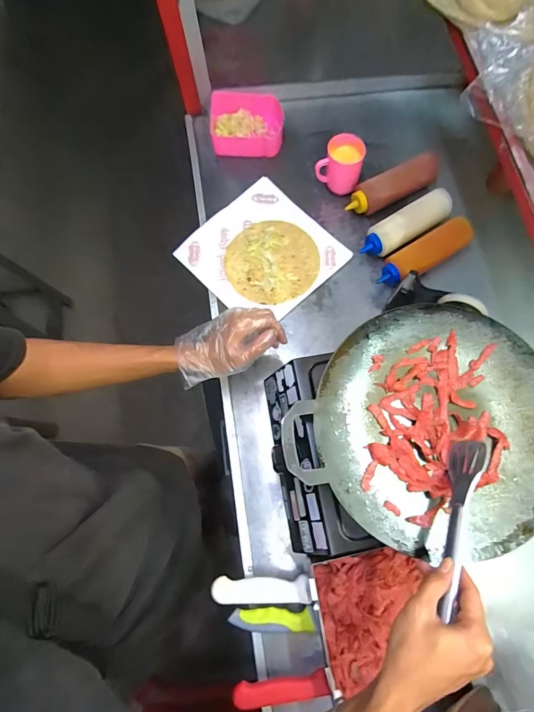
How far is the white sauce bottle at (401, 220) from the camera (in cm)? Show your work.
Edges: (359, 252), (451, 197)
True span: about 21.0 cm
Span in the image = sqrt((451 - 359)^2 + (252 - 197)^2) = 107 px
Focal length: about 350 px
Distance from the camera = focal length * true span / span in the image = 350 * 21.0 / 107 = 68.7 cm
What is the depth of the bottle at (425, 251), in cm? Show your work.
Edges: (378, 282), (471, 225)
True span: about 21.1 cm
Span in the image = sqrt((471 - 378)^2 + (282 - 225)^2) = 109 px
Distance from the camera = focal length * true span / span in the image = 350 * 21.1 / 109 = 67.8 cm
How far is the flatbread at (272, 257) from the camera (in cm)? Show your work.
Edges: (223, 262), (320, 262)
True span: about 18.8 cm
Span in the image = 320 - 223 = 97 px
Distance from the camera = focal length * true span / span in the image = 350 * 18.8 / 97 = 67.8 cm
